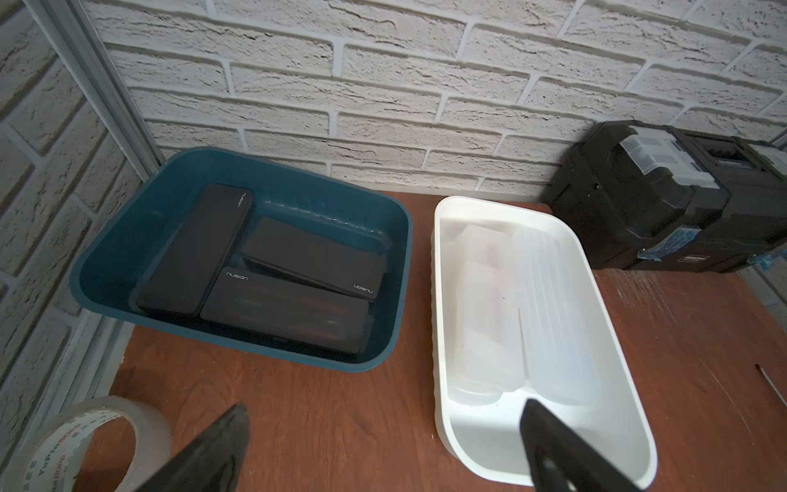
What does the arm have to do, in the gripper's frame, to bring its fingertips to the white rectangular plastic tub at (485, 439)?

11.8cm to the right / 24.8cm down / 13.8cm forward

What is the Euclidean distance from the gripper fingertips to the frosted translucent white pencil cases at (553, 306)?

33.2cm

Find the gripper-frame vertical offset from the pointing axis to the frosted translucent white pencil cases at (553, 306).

12.7cm down

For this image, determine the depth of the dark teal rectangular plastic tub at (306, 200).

45.0cm

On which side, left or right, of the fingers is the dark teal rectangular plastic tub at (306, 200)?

left

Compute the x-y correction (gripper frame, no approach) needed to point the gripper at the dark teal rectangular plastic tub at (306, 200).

13.2cm to the left / 4.3cm down

